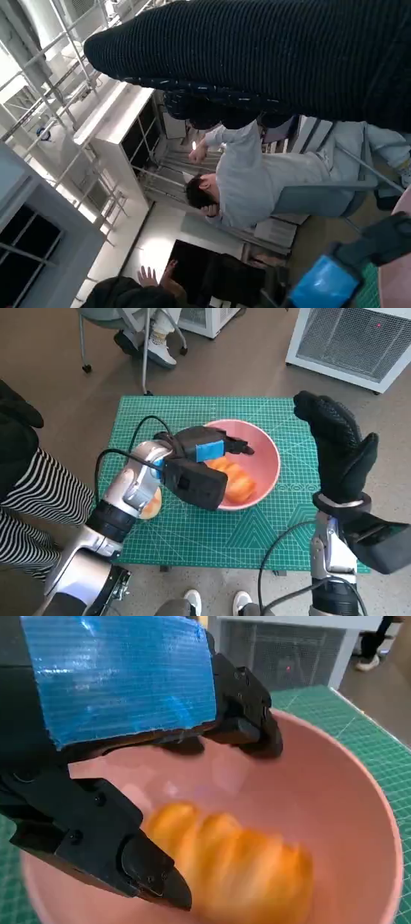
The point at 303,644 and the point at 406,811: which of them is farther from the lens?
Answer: The point at 303,644.
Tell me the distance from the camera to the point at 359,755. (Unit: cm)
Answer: 34.2 centimetres.
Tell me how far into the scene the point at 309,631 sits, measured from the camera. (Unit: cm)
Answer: 96.8 centimetres.
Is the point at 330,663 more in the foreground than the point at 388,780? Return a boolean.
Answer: False
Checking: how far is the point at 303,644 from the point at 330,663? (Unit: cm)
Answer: 12.1 centimetres.
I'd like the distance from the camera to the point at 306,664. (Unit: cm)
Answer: 106.4 centimetres.
